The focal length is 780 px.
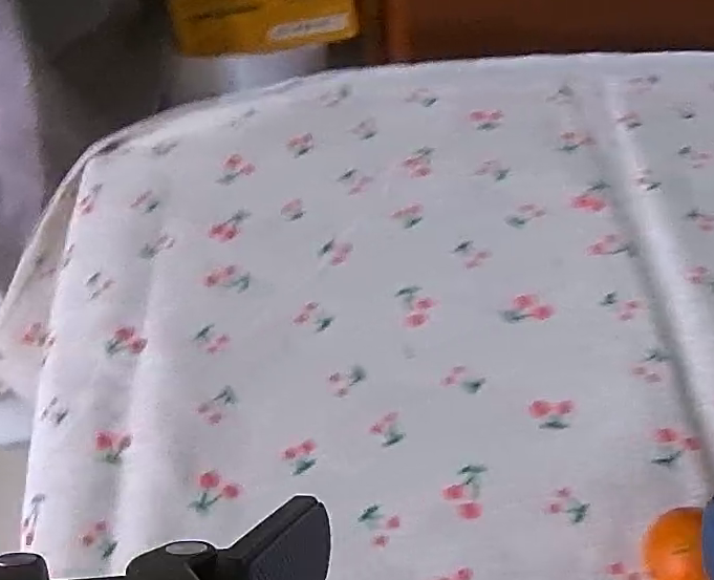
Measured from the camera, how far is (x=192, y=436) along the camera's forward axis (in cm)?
26.8

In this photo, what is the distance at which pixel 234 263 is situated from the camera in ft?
1.043

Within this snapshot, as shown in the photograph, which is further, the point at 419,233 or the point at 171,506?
the point at 419,233

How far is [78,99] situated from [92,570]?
358 mm

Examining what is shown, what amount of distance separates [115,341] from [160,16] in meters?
0.330

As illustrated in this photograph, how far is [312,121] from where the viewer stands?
36.7 cm

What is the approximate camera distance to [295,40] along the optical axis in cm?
54.5

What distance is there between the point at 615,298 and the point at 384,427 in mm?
103

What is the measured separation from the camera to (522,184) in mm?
332

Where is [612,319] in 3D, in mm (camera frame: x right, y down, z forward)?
(96, 11, 283)

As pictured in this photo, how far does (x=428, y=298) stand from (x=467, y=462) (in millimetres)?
71

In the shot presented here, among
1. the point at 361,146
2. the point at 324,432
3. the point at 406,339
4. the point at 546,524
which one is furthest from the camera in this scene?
the point at 361,146

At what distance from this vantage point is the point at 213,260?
32.0cm

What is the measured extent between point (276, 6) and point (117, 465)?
1.197 feet

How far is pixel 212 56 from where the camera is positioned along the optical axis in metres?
0.550

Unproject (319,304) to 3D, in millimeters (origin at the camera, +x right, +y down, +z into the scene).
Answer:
(-15, 6, 301)

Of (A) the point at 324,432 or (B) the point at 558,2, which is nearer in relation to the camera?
(A) the point at 324,432

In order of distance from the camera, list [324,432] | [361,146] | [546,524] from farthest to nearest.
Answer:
1. [361,146]
2. [324,432]
3. [546,524]

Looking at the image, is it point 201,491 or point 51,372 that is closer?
point 201,491

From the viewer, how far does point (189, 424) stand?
0.889ft

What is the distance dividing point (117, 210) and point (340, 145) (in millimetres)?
106

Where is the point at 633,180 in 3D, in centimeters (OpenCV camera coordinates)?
(12.0, -4.9, 32.7)

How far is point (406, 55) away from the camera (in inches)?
15.70
